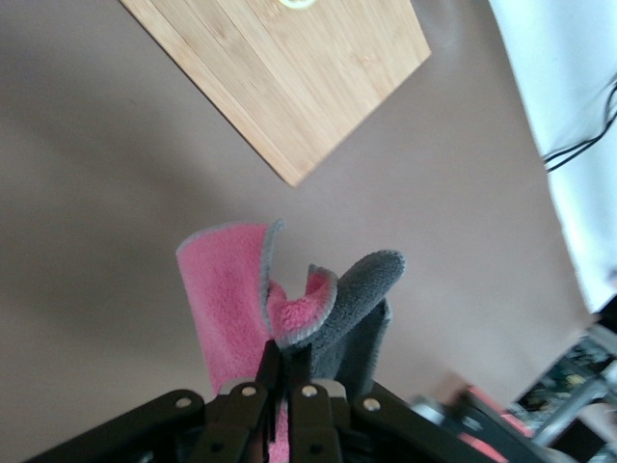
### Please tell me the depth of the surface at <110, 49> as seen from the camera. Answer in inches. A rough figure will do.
13 inches

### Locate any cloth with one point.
<228, 299>

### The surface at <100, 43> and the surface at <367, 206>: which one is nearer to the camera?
the surface at <100, 43>

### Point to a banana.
no banana visible

